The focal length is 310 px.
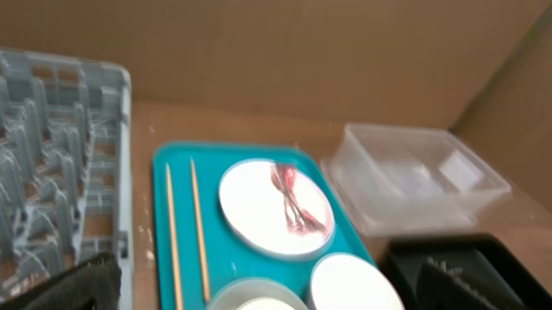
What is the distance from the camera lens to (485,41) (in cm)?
80.5

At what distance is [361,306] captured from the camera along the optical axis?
394 millimetres

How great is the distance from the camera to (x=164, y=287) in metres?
0.342

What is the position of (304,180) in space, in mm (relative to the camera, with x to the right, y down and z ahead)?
(49, 46, 552)

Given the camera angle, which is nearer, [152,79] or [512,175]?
[152,79]

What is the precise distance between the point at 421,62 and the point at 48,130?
803 mm

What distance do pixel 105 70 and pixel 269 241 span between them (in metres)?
0.362

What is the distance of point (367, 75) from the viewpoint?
29.95 inches

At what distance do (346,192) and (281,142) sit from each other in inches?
6.84

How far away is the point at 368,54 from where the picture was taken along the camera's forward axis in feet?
2.362

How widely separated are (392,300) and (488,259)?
308 mm

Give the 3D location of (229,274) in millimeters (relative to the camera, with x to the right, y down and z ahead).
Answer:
(-59, 151, 387)

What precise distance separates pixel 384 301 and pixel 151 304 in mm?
281

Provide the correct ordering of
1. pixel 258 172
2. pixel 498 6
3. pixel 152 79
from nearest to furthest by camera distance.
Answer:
pixel 258 172 → pixel 152 79 → pixel 498 6

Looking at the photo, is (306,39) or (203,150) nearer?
(203,150)

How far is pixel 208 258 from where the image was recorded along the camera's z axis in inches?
15.49

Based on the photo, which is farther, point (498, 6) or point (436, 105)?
point (436, 105)

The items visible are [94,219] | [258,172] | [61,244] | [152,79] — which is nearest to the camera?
[61,244]

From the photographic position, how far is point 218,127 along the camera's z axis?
2.066ft

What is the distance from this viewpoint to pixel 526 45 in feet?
2.859

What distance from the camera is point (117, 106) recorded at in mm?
514

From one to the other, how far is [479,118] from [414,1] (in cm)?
52.4

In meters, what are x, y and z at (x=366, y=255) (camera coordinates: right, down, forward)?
(0.138, 0.154, 0.475)
